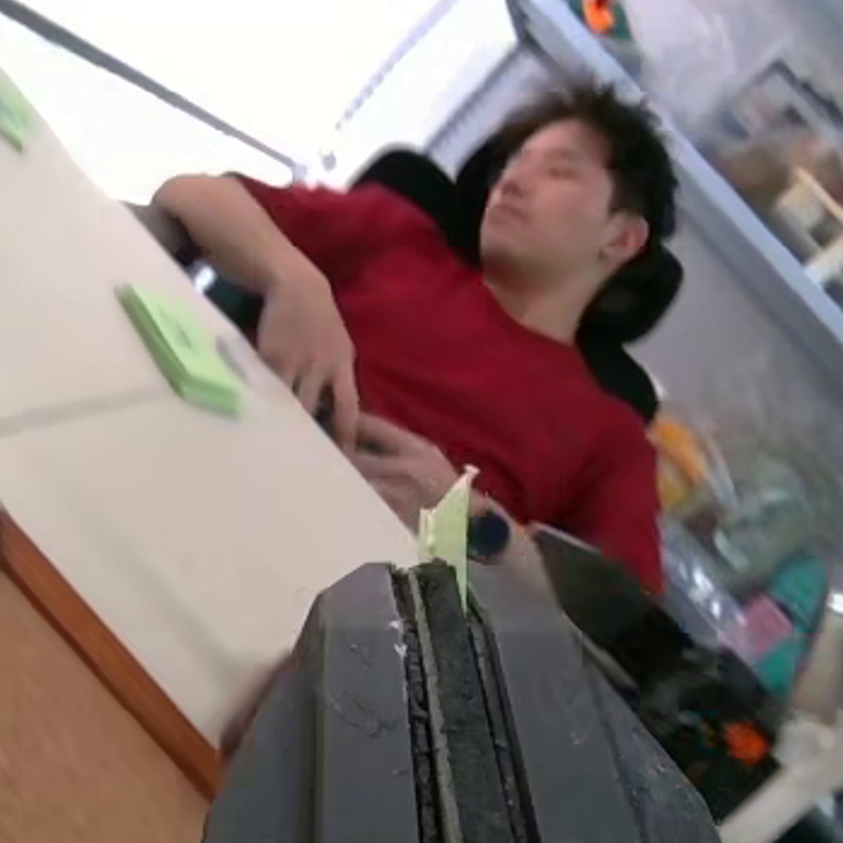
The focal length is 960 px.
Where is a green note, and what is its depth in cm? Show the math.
Pixel: (182, 346)
Opposite edges: (150, 293), (225, 414)
Size in the image = √((225 - 150)² + (414 - 293)²) = 142 px
Actual size ≈ 8.9 cm
Distance from the camera = focal length × actual size / size in the image = 960 × 8.9 / 142 = 60.2 cm
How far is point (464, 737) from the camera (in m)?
0.068
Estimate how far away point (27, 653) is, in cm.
27.8
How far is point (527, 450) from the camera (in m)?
0.991
